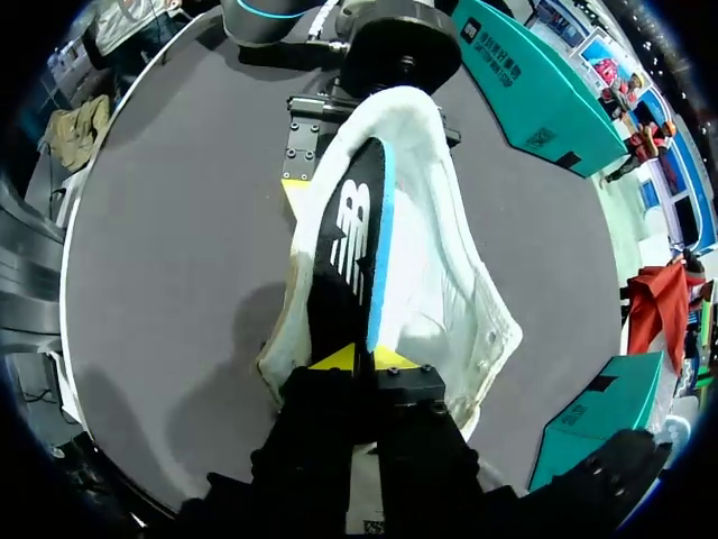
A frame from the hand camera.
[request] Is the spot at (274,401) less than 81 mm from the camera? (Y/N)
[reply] N.
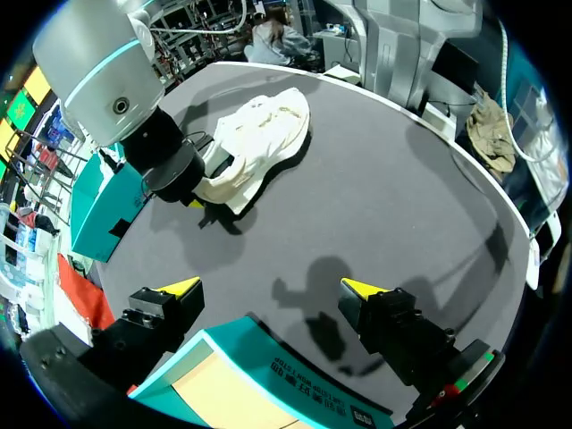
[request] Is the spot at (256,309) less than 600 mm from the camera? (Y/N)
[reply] Y.
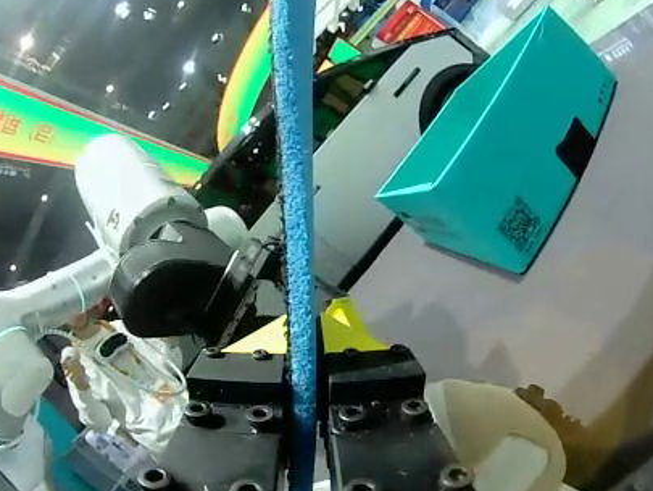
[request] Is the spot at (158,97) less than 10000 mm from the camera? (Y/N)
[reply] Y.
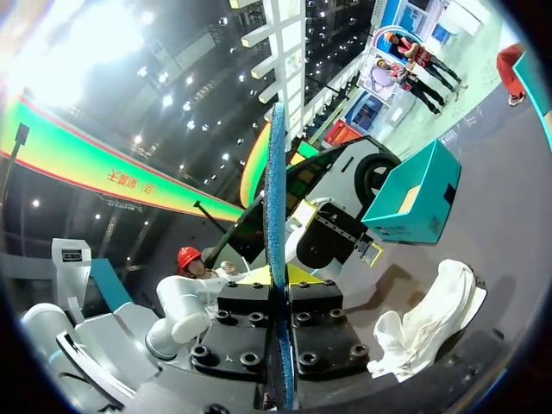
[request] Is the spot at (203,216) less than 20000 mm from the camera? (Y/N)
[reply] Y.
